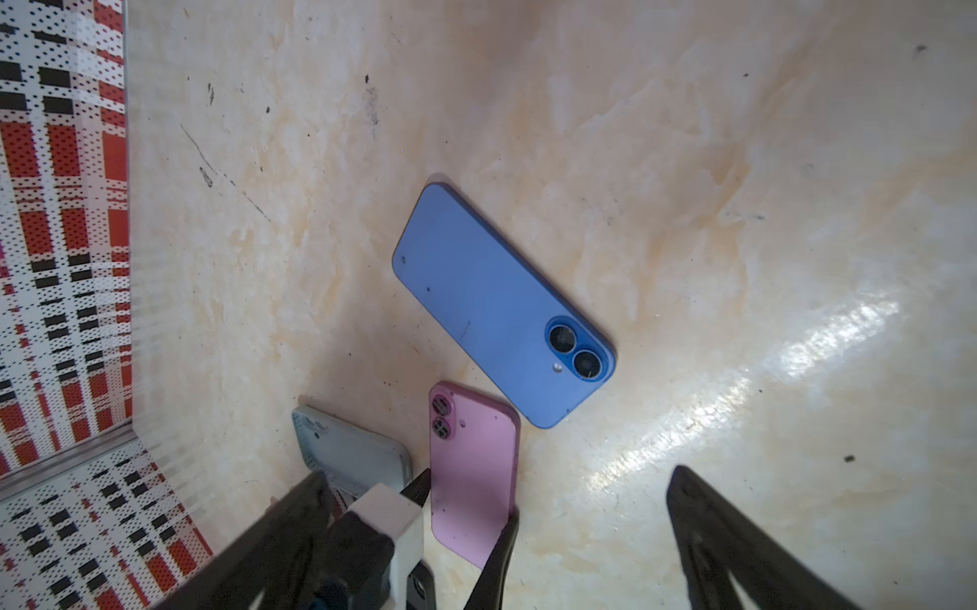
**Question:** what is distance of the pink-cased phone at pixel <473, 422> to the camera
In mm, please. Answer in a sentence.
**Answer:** The camera is separated from the pink-cased phone at pixel <473, 422> by 234 mm.

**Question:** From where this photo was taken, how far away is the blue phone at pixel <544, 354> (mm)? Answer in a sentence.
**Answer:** From the lens, the blue phone at pixel <544, 354> is about 193 mm away.

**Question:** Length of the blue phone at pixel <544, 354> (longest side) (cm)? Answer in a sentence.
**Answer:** Lengthwise, the blue phone at pixel <544, 354> comes in at around 14.4 cm.

